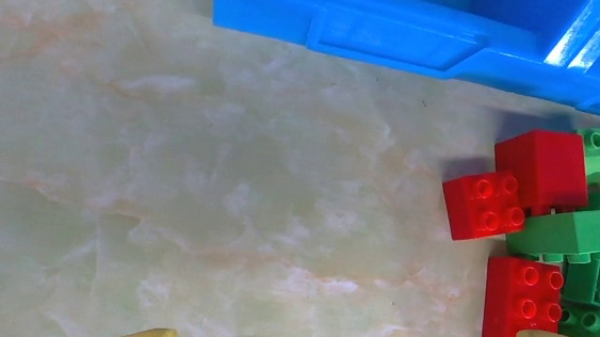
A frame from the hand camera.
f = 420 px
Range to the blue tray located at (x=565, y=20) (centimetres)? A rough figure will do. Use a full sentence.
The blue tray located at (x=565, y=20) lies at roughly 17 centimetres from the camera.
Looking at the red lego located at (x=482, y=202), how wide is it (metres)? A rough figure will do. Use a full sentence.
The real-world width of the red lego located at (x=482, y=202) is close to 0.04 metres.
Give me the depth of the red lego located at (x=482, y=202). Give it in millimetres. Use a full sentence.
In camera coordinates, the red lego located at (x=482, y=202) has a depth of 207 millimetres.
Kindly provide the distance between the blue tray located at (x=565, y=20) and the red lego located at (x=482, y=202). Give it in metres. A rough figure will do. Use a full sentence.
The Euclidean distance from the blue tray located at (x=565, y=20) to the red lego located at (x=482, y=202) measures 0.09 metres.
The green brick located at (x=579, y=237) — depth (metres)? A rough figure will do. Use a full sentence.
From the viewpoint of this photo, the green brick located at (x=579, y=237) is 0.19 metres away.
